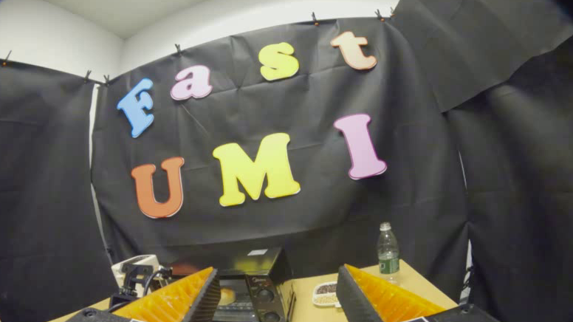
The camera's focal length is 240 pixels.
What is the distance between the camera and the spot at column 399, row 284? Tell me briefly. It's 52.1 cm away.
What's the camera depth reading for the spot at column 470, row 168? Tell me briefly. 75.8 cm or so.
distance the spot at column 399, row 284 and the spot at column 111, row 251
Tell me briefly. Around 140.3 cm.
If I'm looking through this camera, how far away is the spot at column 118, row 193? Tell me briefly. Roughly 101.9 cm from the viewpoint.
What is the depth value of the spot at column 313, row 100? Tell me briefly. The spot at column 313, row 100 sits about 104.0 cm away.
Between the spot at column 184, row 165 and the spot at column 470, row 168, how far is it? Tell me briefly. roughly 127.9 cm
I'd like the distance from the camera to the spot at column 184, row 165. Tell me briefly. It's roughly 103.3 cm from the lens.
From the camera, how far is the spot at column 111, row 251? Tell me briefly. That's 96.2 cm.
